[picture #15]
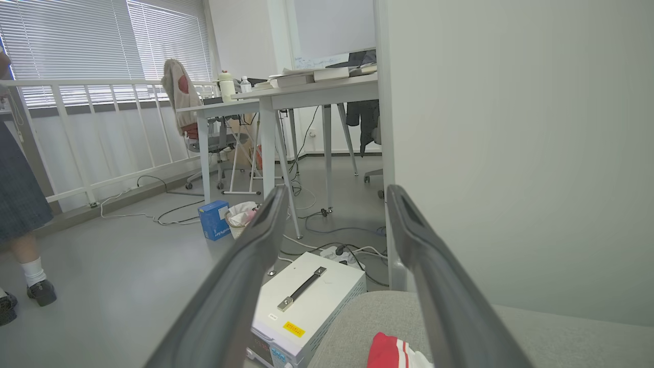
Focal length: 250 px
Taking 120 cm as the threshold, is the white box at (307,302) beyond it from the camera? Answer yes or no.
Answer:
no
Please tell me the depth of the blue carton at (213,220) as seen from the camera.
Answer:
I'd estimate 143.5 cm.
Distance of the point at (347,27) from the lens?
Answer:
Estimated at 243.2 cm.
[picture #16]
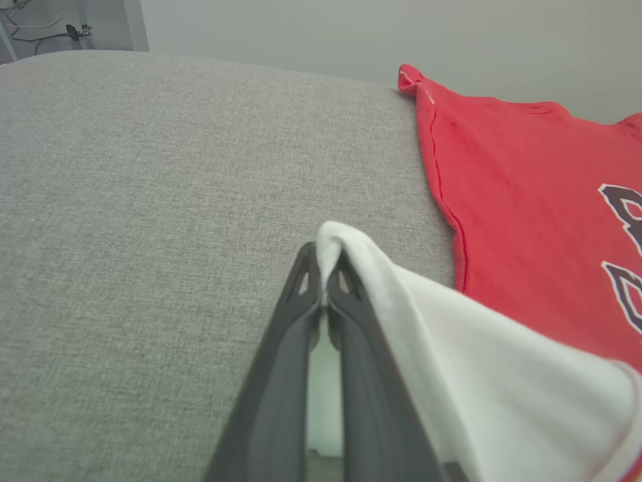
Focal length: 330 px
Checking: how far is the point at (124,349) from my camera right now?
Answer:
Close to 11.9 cm.
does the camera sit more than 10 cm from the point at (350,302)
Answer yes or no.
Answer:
no
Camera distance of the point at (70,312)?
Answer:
It's 12.4 cm away.
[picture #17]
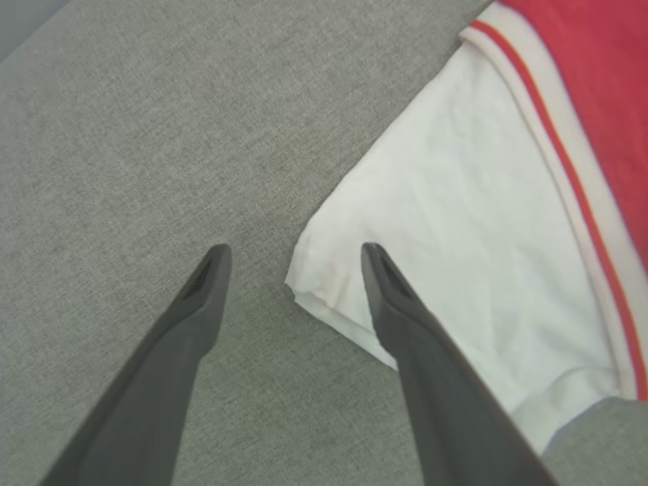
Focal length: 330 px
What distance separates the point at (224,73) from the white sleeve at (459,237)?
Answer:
Around 12.1 cm, point to point.
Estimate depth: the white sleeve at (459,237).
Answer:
Roughly 13.8 cm.
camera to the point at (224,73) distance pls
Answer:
Maybe 13.8 cm.
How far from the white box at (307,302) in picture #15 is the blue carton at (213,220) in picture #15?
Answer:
Straight line: 95.3 cm.
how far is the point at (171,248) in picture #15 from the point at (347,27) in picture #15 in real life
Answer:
They're about 240.7 cm apart.
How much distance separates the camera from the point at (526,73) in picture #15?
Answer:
Depth: 43.5 cm.
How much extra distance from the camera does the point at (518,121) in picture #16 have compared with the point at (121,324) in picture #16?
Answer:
16.7 cm behind.
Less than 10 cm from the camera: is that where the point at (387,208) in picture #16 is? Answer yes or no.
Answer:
no
